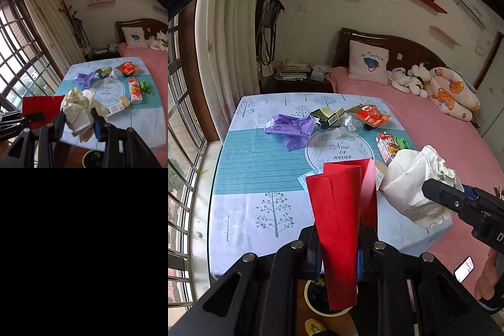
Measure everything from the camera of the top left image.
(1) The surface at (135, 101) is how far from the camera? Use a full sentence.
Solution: From the lens, the surface at (135, 101) is about 28.5 cm away.
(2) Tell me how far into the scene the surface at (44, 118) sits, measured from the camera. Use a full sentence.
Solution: As far as I can tell, the surface at (44, 118) is 14.7 cm from the camera.
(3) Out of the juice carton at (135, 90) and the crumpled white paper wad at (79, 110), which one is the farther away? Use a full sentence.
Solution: Of the juice carton at (135, 90) and the crumpled white paper wad at (79, 110), the one sitting further away is the juice carton.
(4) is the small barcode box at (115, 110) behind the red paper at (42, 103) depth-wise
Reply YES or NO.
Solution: YES
